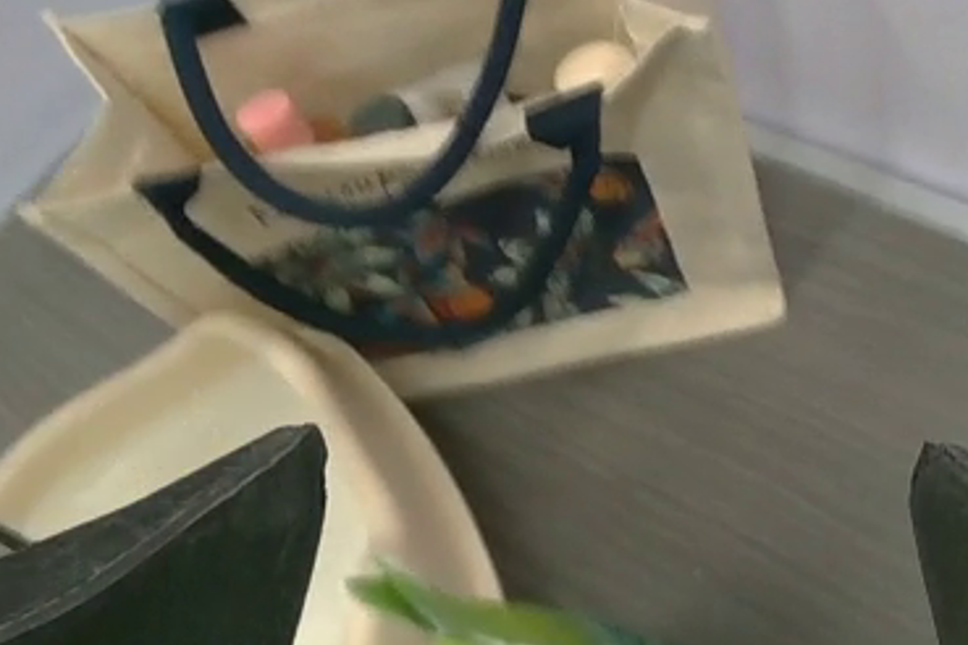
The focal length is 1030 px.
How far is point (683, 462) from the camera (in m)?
0.61
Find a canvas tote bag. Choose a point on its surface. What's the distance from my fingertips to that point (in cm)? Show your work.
Where the fingertips would meet: pixel (614, 464), depth ≈ 14.9 cm
Canvas tote bag: pixel (557, 229), depth ≈ 49.0 cm
Forward = object depth − fingertip depth = 49.0 − 14.9 = 34.1 cm
Right of the fingertips ≈ -3.3 cm
Down from the fingertips ≈ -7.1 cm
Straight-line distance = √(forward² + right² + down²) = √(34.1² + (-3.3)² + (-7.1)²) = 35.0 cm
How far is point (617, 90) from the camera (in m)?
0.45
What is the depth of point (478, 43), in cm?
55.4
